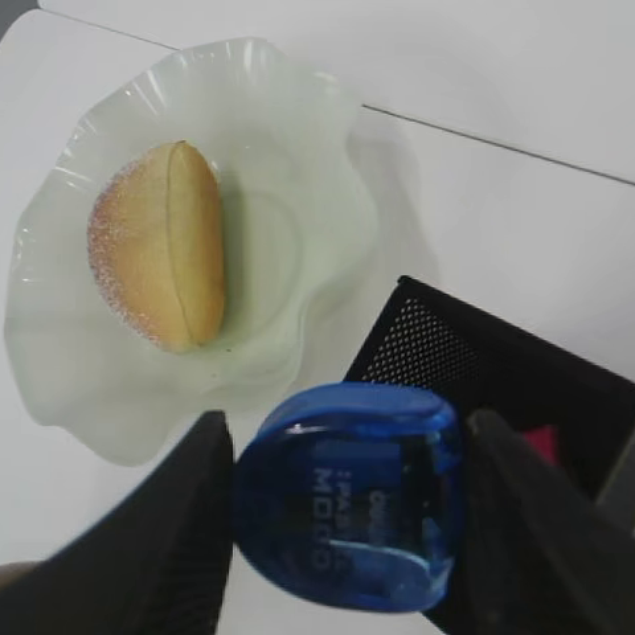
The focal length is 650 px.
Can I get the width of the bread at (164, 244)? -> 65mm.
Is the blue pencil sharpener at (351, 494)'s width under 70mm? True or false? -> True.
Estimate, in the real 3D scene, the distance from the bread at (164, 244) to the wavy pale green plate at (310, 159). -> 87mm.
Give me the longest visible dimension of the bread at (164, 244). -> 106mm.
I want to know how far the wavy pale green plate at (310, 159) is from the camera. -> 340mm.
